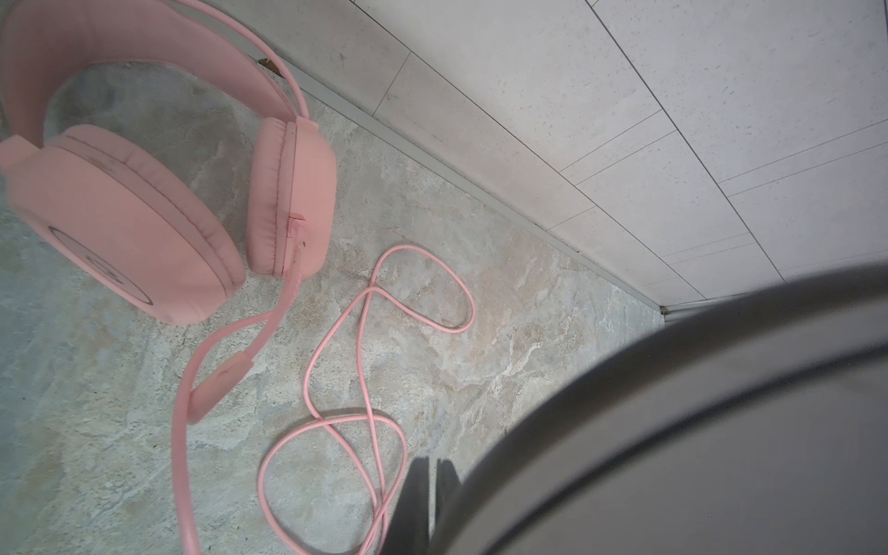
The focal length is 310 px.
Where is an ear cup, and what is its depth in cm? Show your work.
Pixel: (275, 141)
Endpoints: (250, 195), (290, 199)
Size in the image = √((290 - 250)² + (199 - 195)²) = 40 px
Real size ≈ 2.4 cm
Distance = focal length · real size / size in the image = 310 · 2.4 / 40 = 18.6 cm
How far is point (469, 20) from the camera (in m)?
0.274
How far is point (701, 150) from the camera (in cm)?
36.2
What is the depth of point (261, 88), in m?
0.237
